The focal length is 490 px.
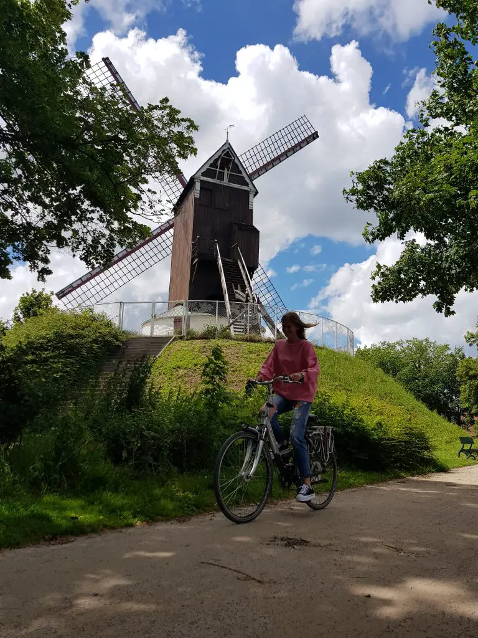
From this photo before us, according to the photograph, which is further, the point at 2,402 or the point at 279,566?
the point at 2,402

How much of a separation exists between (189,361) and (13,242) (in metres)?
8.72

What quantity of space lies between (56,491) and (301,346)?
9.95ft

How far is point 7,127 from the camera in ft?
34.1

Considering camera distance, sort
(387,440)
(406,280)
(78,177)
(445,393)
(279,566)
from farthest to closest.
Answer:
(445,393) > (406,280) > (78,177) > (387,440) > (279,566)

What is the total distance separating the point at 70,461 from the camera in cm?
547

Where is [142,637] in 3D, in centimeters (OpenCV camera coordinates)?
(-43, 143, 219)

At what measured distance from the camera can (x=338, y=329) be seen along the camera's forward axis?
26.6 m

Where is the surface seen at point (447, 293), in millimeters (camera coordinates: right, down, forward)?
(6745, -837, 15797)

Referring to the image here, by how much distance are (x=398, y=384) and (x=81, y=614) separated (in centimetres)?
2453

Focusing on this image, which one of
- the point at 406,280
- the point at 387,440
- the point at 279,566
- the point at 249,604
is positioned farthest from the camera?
the point at 406,280

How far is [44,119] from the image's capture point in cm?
918

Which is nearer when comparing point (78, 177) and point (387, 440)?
point (387, 440)

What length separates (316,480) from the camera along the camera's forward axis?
545 centimetres

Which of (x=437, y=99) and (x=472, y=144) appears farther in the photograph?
(x=437, y=99)

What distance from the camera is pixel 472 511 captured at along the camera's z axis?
550cm

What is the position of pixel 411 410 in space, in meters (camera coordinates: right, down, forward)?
(7.39, 3.92, 20.94)

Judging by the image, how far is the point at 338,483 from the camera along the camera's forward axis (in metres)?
7.41

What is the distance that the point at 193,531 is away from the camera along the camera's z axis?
429cm

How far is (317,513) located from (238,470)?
3.90 ft

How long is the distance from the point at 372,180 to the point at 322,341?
1024 cm

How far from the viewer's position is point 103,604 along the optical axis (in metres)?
2.55

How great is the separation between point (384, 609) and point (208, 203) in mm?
27517
